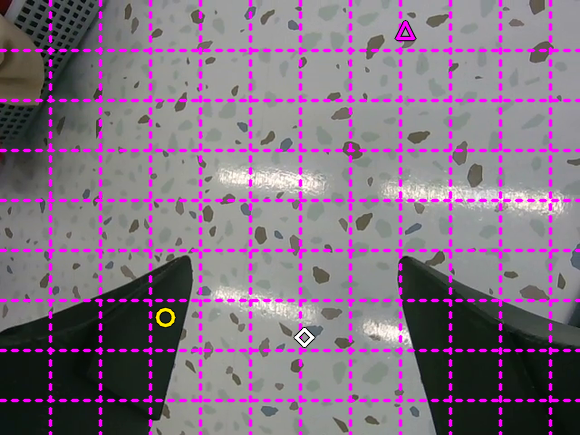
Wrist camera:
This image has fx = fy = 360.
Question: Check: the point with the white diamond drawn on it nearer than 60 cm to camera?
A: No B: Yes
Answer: B

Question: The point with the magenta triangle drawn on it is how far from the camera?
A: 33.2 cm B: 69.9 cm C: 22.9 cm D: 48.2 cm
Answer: A

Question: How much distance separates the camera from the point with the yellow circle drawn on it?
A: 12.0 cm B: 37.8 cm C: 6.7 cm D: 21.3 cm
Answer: A

